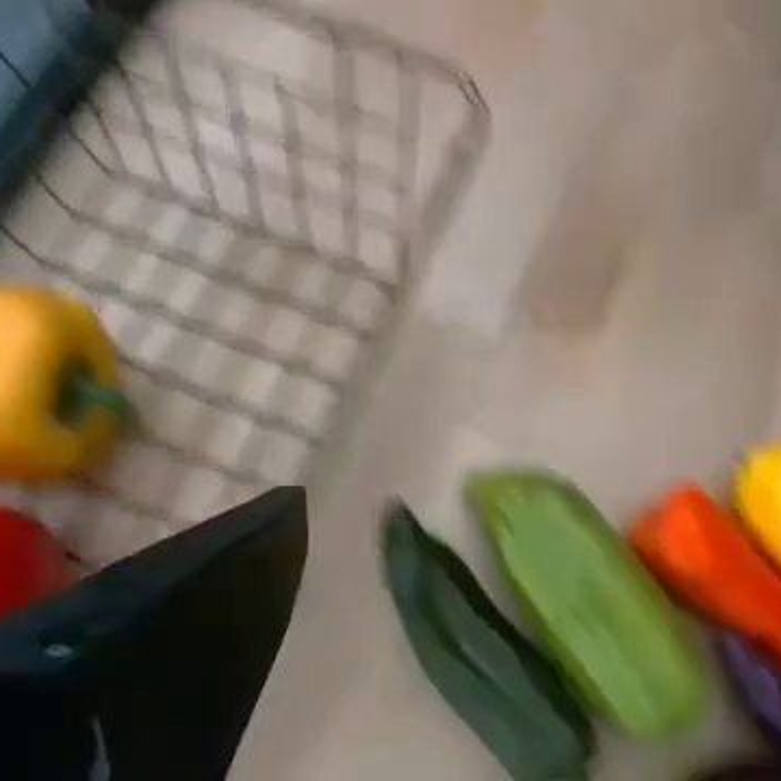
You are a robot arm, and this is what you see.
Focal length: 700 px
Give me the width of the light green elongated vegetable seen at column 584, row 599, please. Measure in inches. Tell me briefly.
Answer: 1.9 inches wide.
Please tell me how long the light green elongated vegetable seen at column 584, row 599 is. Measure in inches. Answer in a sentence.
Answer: It's about 5.0 inches long.
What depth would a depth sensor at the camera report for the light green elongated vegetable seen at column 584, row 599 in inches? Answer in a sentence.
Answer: It's roughly 10.9 inches from the lens.
